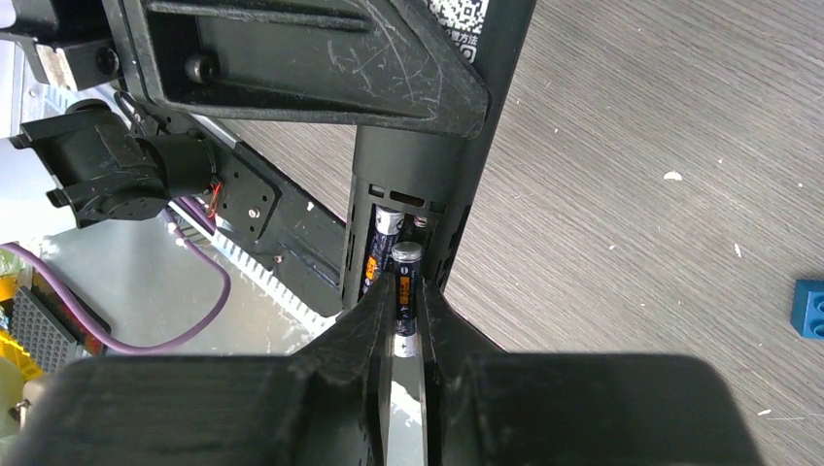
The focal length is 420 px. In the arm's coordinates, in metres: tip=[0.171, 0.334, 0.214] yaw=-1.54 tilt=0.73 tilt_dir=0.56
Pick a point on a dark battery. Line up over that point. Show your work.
Dark battery: at (387, 217)
Going straight down, the gripper lands at: (516, 194)
Gap right in the picture: about -0.002 m
Gap up in the picture: about 0.025 m, after correcting for the viewing angle (in raw pixels, the point is below the landing spot)
Picture right, in the arm's axes = (cos(yaw), sin(yaw)) = (cos(-1.54), sin(-1.54)) = (0.031, -1.000)
Picture up, in the arm's axes = (-sin(yaw), cos(yaw)) = (1.000, 0.031)
Move = gap right * picture right + gap up * picture up = -0.002 * (0.031, -1.000) + 0.025 * (1.000, 0.031) = (0.025, 0.003) m
Goal = tip + move = (0.171, 0.334) + (0.025, 0.003) = (0.196, 0.337) m
Distance to move = sqrt(0.025^2 + 0.003^2) = 0.025 m
Lined up already (within 0.02 m)? 0.025 >= 0.02, so no
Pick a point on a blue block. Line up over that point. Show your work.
Blue block: at (805, 285)
Going straight down, the gripper lands at: (516, 194)
Gap right in the picture: about 0.185 m
Gap up in the picture: about -0.044 m
Picture right, in the arm's axes = (cos(yaw), sin(yaw)) = (cos(-1.54), sin(-1.54)) = (0.031, -1.000)
Picture up, in the arm's axes = (-sin(yaw), cos(yaw)) = (1.000, 0.031)
Move = gap right * picture right + gap up * picture up = 0.185 * (0.031, -1.000) + (-0.044) * (1.000, 0.031) = (-0.038, -0.186) m
Goal = tip + move = (0.171, 0.334) + (-0.038, -0.186) = (0.133, 0.148) m
Distance to move = sqrt((-0.038)^2 + (-0.186)^2) = 0.190 m
Lined up already (within 0.02 m)? 0.190 >= 0.02, so no
